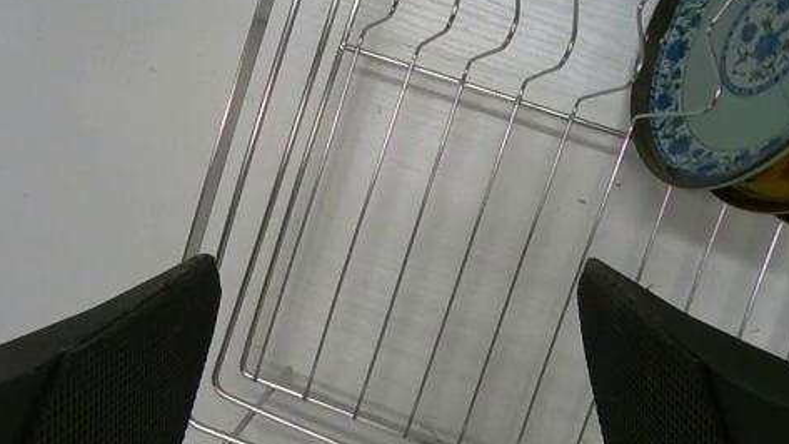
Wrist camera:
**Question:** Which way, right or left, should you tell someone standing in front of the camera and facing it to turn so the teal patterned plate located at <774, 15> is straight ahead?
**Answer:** Left.

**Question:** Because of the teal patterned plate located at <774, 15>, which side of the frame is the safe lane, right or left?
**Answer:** Left.

